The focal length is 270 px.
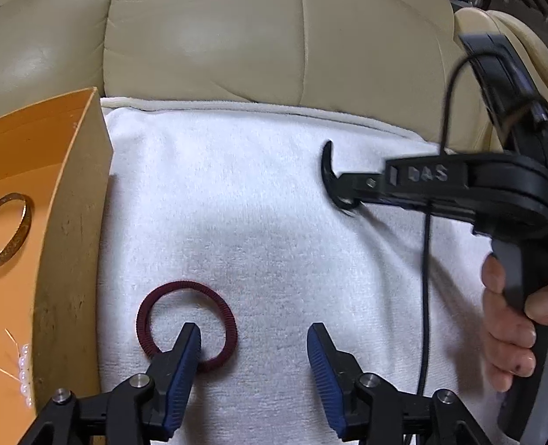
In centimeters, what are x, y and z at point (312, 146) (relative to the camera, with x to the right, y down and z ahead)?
(3.8, -7.5, 25.7)

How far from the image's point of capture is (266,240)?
6.54 inches

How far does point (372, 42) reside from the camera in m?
0.29

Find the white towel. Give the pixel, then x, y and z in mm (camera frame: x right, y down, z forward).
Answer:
(252, 231), at (-14, 6, 169)

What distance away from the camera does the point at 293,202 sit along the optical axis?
7.67 inches

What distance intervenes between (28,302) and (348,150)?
300mm

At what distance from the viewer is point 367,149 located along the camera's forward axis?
28.6 centimetres

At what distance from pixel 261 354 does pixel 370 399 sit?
0.07m

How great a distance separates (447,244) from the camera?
218mm

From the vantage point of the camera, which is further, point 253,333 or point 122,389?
point 253,333

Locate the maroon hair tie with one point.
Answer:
(227,315)

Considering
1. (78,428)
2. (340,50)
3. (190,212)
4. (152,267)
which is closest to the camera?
(78,428)

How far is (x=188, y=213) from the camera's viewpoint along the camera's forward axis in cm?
16.9

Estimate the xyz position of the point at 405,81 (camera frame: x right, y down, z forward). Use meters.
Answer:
(0.194, -0.213, 0.326)

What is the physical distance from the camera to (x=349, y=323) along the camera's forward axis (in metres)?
0.14

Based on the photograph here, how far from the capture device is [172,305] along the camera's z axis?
0.13 m

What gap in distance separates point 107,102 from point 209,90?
0.390 feet

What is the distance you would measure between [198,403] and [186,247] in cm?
8.7

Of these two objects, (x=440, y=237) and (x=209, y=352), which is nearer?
(x=209, y=352)
